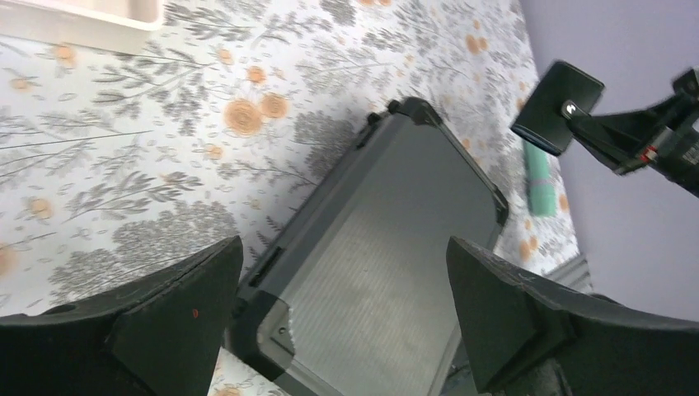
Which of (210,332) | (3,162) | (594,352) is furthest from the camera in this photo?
(3,162)

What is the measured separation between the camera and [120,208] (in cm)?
30.4

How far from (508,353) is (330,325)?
0.216 m

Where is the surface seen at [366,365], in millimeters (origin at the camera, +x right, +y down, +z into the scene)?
(13, 140, 303)

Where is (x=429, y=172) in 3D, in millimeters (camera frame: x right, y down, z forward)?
(85, -32, 389)

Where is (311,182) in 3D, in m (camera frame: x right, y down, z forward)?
(-0.046, -0.022, 0.420)

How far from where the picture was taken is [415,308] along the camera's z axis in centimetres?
34.4

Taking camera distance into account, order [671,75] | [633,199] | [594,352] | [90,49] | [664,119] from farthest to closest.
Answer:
[633,199]
[671,75]
[664,119]
[90,49]
[594,352]

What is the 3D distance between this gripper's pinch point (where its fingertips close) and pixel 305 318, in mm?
154

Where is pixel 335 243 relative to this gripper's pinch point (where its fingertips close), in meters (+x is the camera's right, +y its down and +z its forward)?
(-0.011, 0.018, 0.158)

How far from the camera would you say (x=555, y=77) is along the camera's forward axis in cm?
45.6

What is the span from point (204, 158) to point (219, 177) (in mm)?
24

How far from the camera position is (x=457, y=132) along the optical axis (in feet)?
1.968

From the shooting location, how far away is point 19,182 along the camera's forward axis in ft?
0.879

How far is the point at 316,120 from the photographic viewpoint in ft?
1.430

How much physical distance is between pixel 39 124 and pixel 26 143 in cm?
1.8

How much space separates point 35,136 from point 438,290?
0.379 m

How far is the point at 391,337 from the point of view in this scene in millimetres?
323

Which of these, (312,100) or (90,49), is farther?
(312,100)

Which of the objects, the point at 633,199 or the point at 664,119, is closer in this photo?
the point at 664,119

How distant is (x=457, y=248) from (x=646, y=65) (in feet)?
2.684

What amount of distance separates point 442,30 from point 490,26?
0.571ft

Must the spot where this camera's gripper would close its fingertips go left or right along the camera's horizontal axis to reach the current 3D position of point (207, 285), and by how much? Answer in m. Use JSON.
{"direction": "left", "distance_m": 0.043}

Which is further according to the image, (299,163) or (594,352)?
(299,163)

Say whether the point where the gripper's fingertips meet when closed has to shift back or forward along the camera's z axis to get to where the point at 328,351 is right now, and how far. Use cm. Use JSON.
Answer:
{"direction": "forward", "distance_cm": 13.7}

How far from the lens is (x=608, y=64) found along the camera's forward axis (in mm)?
729

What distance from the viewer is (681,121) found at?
1.330ft
